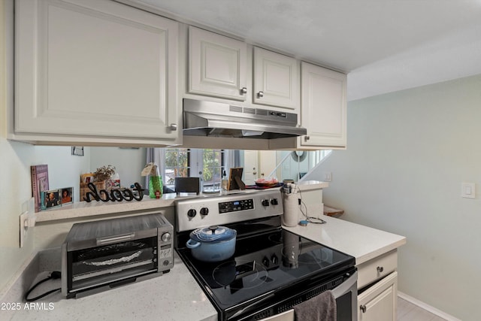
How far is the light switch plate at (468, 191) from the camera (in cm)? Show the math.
Opposite edges: (468, 182), (468, 198)
Real size: about 13.6 cm
Apparent size = 198 - 182 = 16 px
Focal length: about 230 px
Depth = focal length * real size / apparent size = 230 * 13.6 / 16 = 195.5 cm
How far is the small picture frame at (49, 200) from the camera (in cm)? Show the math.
Opposite edges: (41, 200), (60, 200)
Real size: about 9.6 cm
Apparent size = 60 - 41 = 19 px
Depth = focal length * real size / apparent size = 230 * 9.6 / 19 = 116.2 cm
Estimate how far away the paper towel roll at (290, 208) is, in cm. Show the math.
Opposite edges: (291, 193), (291, 227)
Real size: about 24.8 cm
Apparent size = 227 - 193 = 34 px
Depth = focal length * real size / apparent size = 230 * 24.8 / 34 = 167.8 cm
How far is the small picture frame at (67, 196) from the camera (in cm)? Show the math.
Opposite edges: (66, 187), (66, 203)
Real size: about 8.5 cm
Apparent size = 203 - 187 = 16 px
Depth = focal length * real size / apparent size = 230 * 8.5 / 16 = 122.2 cm
